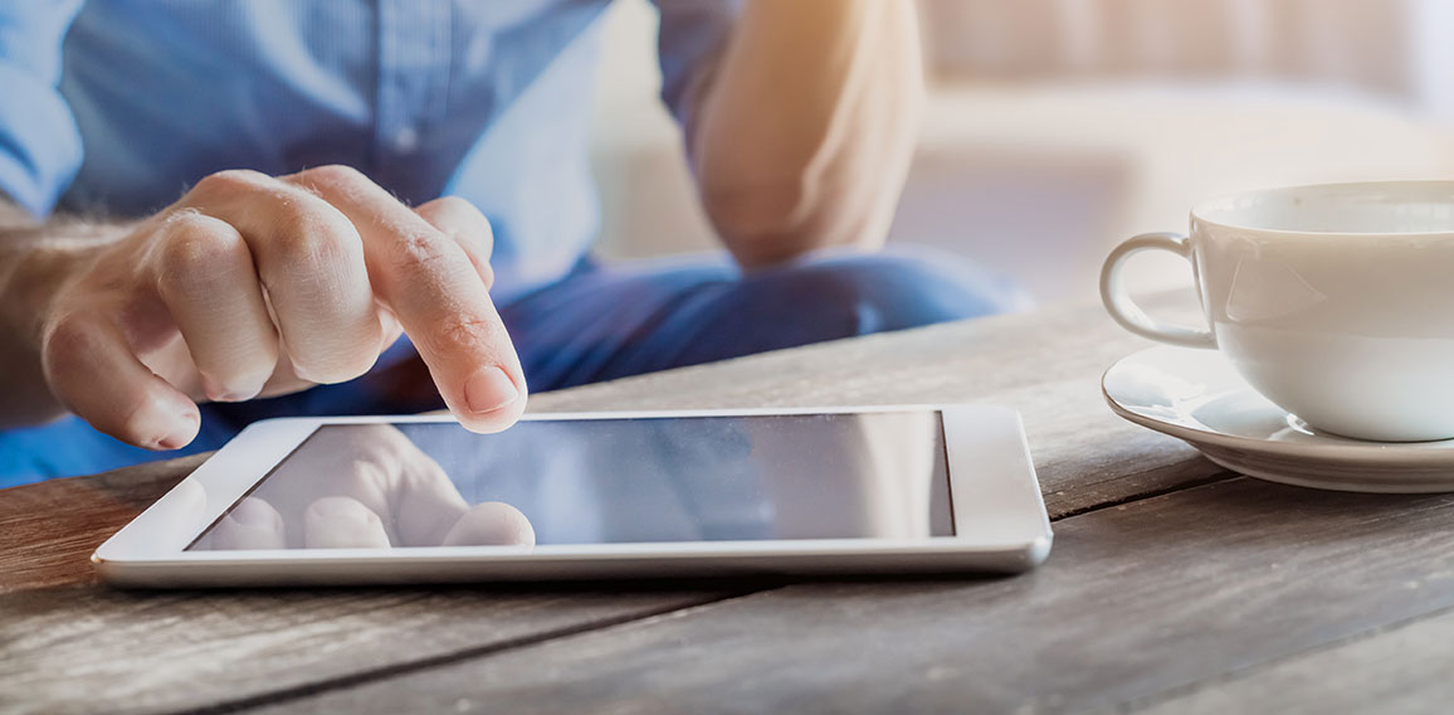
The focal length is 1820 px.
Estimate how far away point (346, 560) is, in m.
0.340
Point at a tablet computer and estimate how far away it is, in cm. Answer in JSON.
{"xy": [595, 500], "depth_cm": 37.0}
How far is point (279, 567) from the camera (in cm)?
34.1
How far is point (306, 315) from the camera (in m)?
0.408
